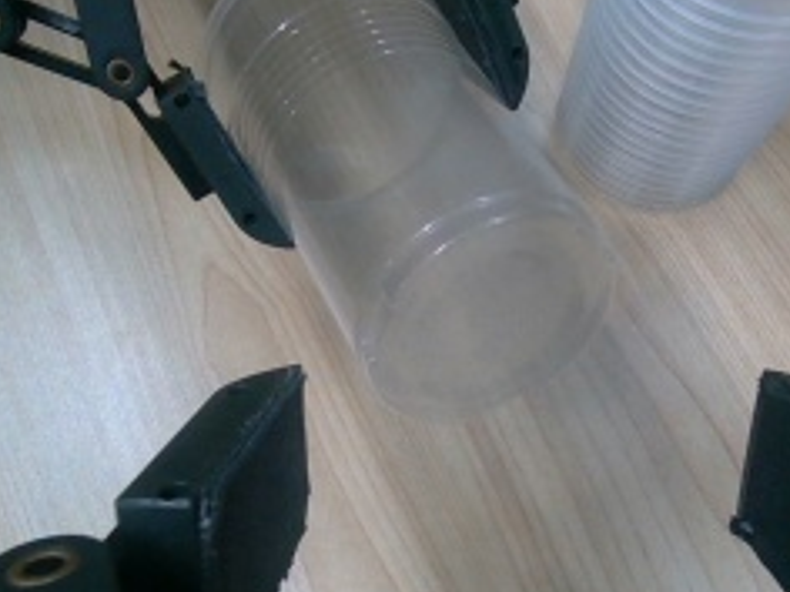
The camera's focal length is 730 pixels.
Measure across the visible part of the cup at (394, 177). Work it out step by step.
Actual size ≈ 5.1 cm
Edges: (292, 236), (508, 113)
Apparent size = √((508 − 292)² + (236 − 113)²) = 249 px
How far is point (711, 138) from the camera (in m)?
0.22
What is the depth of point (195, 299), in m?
0.24
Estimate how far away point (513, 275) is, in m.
0.13
